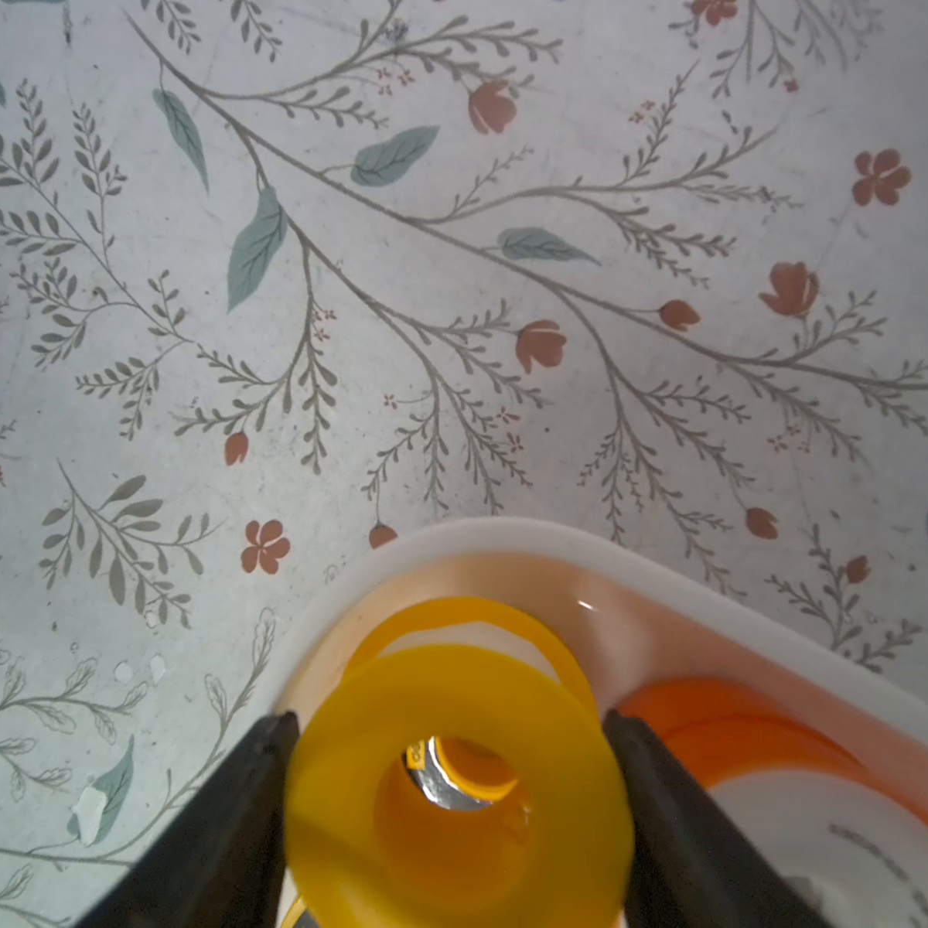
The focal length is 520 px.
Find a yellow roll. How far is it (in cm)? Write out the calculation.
Pixel: (395, 861)
Endpoints: (287, 786), (623, 786)
Span in pixels = 623 - 287 = 336 px
True span ~ 5.0 cm
Depth = focal length * true span / span in pixels = 520 * 5.0 / 336 = 7.7 cm
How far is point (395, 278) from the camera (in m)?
0.170
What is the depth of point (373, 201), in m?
0.173
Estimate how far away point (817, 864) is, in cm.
9.9
